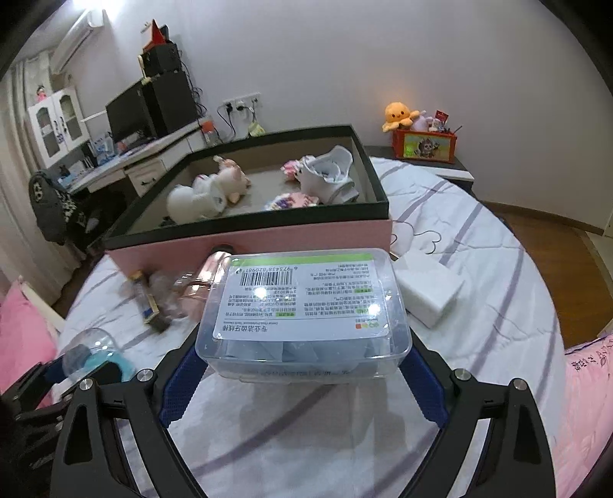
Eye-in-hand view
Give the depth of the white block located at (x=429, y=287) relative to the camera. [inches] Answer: 5.4 in
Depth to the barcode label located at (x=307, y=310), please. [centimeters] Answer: 9.2 cm
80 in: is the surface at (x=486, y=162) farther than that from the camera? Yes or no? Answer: no
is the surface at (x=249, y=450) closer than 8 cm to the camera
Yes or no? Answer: no
